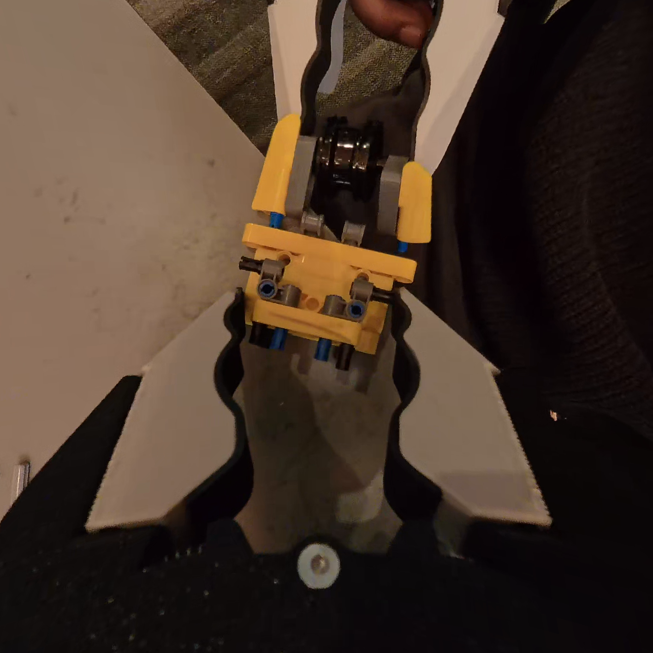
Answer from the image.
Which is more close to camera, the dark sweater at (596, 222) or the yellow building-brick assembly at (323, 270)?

the yellow building-brick assembly

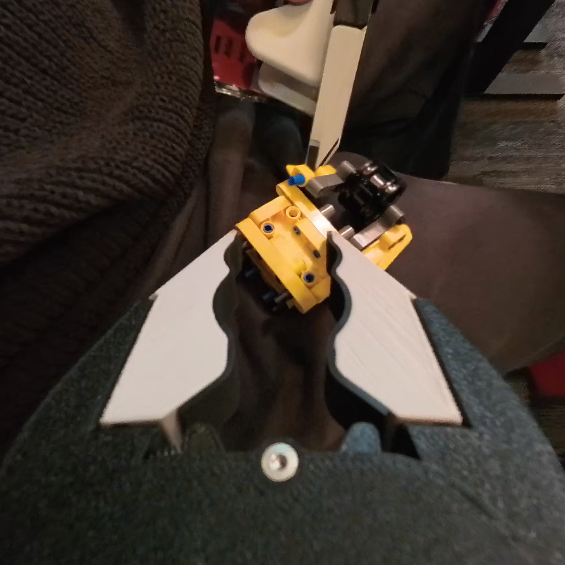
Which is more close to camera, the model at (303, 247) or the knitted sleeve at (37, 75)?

the knitted sleeve

